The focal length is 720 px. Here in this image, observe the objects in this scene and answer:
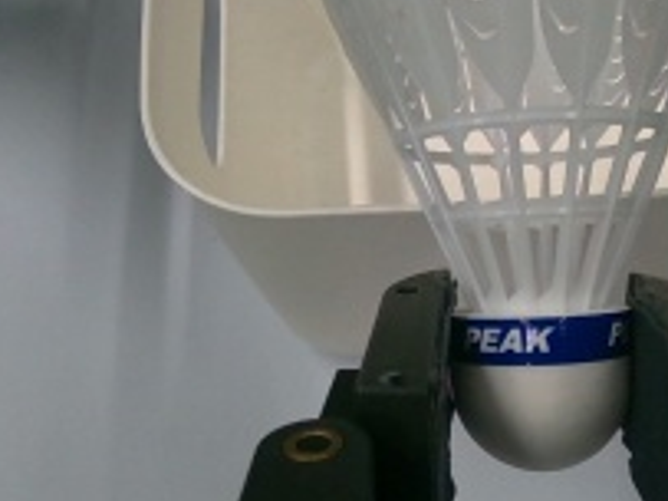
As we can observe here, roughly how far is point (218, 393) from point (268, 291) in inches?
3.55

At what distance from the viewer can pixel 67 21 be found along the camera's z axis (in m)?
0.404

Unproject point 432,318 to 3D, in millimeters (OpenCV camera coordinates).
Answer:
(12, 8, 87)

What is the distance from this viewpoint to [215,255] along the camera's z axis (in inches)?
13.36

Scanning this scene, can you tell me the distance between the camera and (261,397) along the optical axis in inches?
12.13

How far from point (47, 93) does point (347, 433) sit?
35.9 centimetres

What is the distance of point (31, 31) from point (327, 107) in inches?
6.43

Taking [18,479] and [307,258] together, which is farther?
[18,479]

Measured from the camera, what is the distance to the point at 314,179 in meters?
0.336

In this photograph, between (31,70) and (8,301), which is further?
(31,70)

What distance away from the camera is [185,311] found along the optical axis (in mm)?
329

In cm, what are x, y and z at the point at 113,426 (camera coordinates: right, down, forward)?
(-8.8, 7.3, 31.2)

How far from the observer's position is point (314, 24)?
1.143ft

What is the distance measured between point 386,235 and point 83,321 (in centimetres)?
19.8

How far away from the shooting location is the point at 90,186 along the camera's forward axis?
1.191 feet

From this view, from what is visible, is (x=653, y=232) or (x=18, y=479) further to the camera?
(x=18, y=479)

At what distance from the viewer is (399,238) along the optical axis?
18.4 cm
